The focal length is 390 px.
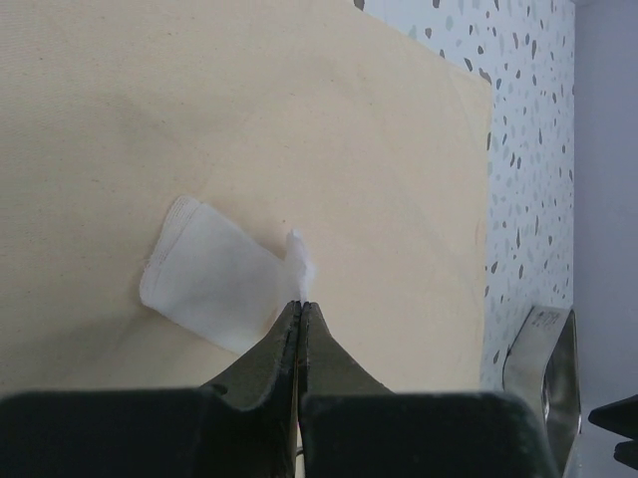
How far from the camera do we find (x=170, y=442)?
0.031 meters

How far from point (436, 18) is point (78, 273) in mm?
307

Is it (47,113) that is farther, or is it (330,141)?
(330,141)

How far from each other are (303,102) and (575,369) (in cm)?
57.0

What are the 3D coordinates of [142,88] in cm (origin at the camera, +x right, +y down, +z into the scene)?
(-6.9, -5.8, 14.4)

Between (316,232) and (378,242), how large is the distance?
0.057 meters

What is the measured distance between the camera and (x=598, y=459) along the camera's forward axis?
79.8 cm

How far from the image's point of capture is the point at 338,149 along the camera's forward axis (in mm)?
224

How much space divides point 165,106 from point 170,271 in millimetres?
65

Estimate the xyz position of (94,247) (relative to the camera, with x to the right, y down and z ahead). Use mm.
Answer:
(-82, 2, 136)

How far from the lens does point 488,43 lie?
1.239 ft

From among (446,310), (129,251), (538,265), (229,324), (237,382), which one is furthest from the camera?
(538,265)

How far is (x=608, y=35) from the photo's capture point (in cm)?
60.4

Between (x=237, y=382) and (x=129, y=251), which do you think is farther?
(x=129, y=251)

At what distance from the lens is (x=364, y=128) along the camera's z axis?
0.239m

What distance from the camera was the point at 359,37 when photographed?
23.0 cm

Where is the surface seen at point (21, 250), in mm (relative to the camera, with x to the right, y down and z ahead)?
(-96, 3, 122)

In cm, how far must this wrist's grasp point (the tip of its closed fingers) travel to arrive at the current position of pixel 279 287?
5.2

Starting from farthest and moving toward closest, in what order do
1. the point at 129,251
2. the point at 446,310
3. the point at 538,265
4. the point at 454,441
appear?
the point at 538,265, the point at 446,310, the point at 129,251, the point at 454,441

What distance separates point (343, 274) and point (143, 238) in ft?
0.391

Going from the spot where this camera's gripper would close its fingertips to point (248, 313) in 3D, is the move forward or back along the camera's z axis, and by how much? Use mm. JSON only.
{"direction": "forward", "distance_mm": 37}

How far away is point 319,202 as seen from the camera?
21.5 cm

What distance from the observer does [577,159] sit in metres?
0.671

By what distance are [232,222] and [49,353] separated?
0.273ft

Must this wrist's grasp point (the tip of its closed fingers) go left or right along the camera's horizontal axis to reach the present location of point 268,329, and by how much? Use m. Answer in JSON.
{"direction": "left", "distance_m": 0.020}

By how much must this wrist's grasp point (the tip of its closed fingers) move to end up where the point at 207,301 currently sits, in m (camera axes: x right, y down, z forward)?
(-0.043, 0.001, 0.021)
